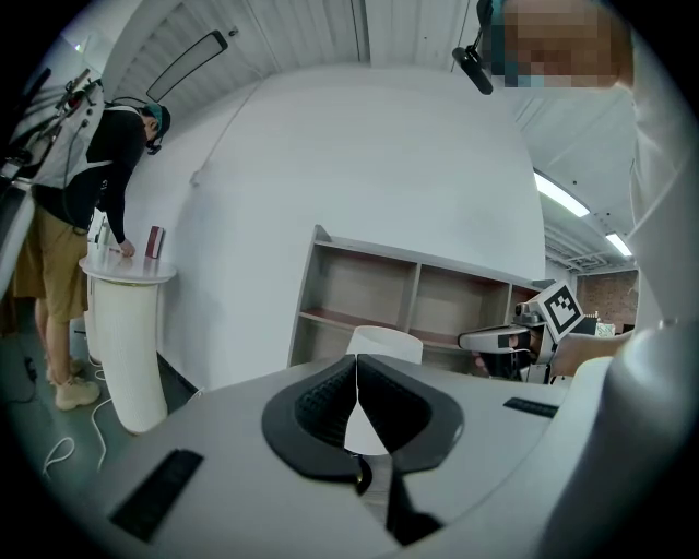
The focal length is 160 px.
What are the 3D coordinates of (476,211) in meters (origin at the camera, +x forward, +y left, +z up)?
(0.535, -0.496, 0.266)

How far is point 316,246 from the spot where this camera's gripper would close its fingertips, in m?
0.421

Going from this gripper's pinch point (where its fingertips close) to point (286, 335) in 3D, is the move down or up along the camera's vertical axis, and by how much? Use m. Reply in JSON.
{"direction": "down", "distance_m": 0.169}

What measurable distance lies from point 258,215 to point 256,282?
11.62 inches

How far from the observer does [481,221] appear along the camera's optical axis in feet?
1.741

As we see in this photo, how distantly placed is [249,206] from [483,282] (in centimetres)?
99.2

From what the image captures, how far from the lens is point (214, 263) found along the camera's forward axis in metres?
0.661

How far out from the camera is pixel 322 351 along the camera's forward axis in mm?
574

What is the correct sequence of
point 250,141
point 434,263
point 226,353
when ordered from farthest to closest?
point 250,141, point 226,353, point 434,263

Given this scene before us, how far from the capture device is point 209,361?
635mm

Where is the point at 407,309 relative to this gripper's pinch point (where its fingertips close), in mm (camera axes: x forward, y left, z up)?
(340, -153, -36)

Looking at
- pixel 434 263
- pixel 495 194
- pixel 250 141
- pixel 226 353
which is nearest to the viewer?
pixel 434 263

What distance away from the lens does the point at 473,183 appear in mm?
541

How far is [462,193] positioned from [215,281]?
115.0cm

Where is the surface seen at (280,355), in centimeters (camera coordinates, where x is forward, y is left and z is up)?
(59.0, 28.3, -30.7)

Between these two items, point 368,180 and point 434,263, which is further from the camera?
point 368,180

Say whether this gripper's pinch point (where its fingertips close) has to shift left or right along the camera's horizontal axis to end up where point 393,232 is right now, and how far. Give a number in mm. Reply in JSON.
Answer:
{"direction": "right", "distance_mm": 144}

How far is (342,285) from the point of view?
22.92 inches

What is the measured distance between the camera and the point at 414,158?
1.900ft

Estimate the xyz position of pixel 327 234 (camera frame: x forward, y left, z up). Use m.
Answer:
(0.557, 0.084, 0.153)

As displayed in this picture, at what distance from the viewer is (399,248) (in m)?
0.564

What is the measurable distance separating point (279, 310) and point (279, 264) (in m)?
0.179

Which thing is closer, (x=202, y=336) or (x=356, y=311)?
(x=356, y=311)

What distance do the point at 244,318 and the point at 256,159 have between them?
79.3cm

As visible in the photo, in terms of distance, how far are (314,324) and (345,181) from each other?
1.876ft

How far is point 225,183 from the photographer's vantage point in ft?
2.280

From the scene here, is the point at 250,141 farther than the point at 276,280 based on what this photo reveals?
Yes
